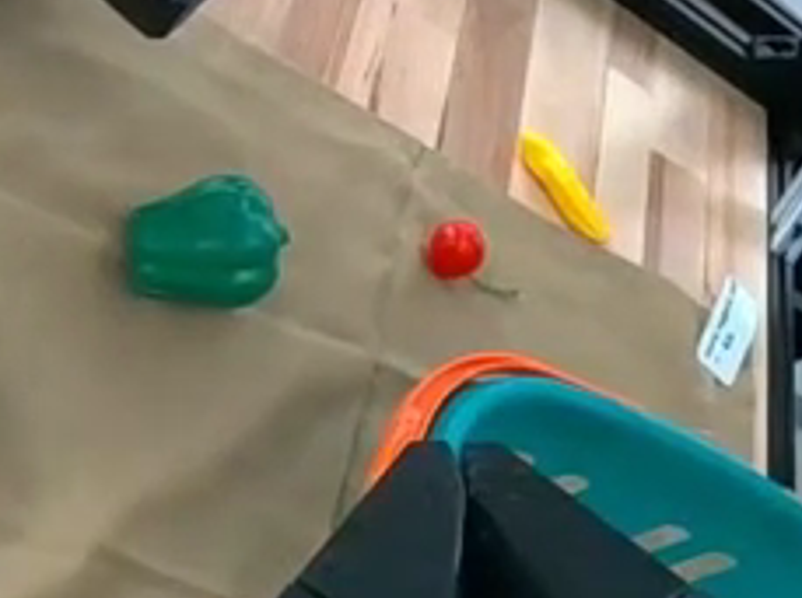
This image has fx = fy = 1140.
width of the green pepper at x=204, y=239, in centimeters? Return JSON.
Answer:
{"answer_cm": 5.6}
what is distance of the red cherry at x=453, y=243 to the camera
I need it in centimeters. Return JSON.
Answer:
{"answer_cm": 48.7}
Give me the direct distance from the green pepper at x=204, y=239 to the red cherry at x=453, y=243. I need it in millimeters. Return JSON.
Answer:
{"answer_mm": 133}
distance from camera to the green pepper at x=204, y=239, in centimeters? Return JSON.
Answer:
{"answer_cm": 39.3}
